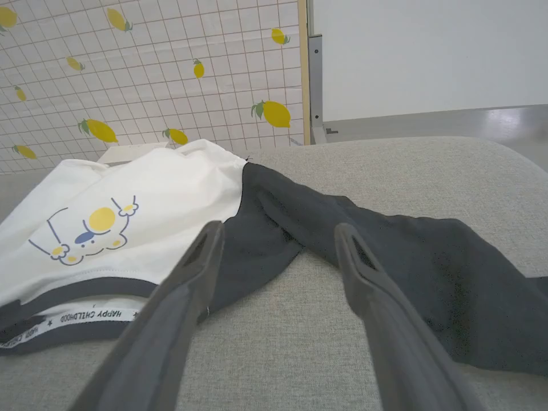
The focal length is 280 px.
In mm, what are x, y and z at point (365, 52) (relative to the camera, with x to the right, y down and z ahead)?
(297, -497, 911)

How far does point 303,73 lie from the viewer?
78.3cm

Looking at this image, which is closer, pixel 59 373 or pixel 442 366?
pixel 442 366

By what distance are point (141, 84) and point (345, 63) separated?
65.3cm

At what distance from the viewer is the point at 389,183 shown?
31.9cm

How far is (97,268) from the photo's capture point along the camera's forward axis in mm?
232

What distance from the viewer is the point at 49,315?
220mm

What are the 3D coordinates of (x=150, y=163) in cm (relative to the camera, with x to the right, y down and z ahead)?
(-13.5, -4.6, 30.5)

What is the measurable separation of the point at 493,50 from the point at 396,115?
0.34 metres

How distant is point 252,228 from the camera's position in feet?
0.85

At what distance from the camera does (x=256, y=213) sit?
273 millimetres

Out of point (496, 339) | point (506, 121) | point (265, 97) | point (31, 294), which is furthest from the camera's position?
point (506, 121)

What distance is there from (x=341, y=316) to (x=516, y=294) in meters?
0.12

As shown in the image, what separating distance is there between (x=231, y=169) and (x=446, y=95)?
40.04 inches

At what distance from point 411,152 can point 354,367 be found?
0.29m

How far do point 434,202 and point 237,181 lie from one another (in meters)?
0.21

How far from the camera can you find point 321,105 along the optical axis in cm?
101.7

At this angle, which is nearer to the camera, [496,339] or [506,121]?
[496,339]

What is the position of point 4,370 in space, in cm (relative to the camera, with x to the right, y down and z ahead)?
(-20.5, 12.6, 20.0)

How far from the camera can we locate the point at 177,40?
736 mm

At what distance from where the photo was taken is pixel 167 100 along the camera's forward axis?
848 millimetres

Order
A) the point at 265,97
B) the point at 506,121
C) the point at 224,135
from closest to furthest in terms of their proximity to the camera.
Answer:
the point at 265,97 < the point at 224,135 < the point at 506,121

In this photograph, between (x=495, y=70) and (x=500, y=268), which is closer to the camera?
(x=500, y=268)
